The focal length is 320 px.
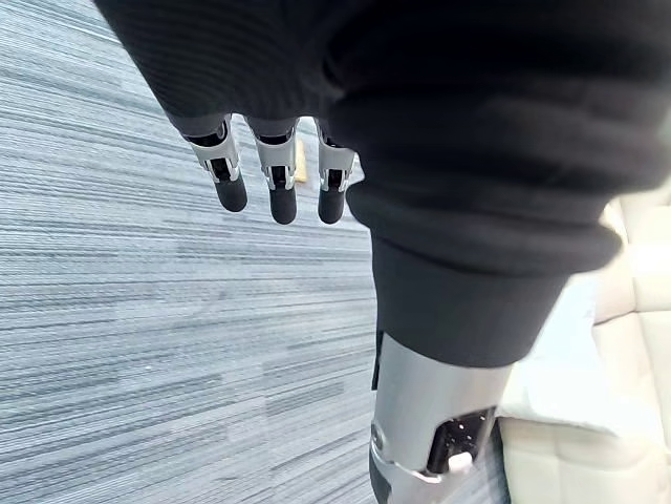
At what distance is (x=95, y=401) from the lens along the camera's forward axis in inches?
17.51

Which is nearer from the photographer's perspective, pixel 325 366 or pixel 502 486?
pixel 325 366

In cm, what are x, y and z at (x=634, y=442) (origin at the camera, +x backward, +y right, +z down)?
(-87.2, 81.0, 50.2)

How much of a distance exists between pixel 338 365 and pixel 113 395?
410 millimetres

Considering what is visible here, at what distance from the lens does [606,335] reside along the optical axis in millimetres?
917

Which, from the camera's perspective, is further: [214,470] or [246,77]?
[214,470]

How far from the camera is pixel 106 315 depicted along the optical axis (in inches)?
18.41

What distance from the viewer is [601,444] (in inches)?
36.48

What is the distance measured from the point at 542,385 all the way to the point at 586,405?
0.109 m

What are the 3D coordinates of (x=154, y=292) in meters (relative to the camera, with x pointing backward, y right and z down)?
(-0.510, -0.305, 0.049)

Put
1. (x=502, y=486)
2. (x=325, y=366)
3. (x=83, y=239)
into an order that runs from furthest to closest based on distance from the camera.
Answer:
(x=502, y=486) → (x=325, y=366) → (x=83, y=239)

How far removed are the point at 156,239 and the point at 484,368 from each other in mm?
573

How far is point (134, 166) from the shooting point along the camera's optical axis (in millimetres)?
515

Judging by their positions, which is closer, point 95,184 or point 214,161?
point 214,161

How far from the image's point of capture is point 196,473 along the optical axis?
1.660ft

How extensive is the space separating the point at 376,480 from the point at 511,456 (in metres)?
1.383

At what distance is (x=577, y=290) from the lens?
877 mm

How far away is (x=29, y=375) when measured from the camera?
407 mm

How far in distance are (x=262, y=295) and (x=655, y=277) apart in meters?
1.334

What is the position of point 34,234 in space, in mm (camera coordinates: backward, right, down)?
(-433, -426, -38)

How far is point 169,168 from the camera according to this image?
0.546m

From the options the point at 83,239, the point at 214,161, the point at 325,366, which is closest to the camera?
the point at 214,161

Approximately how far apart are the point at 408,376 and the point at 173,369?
553mm
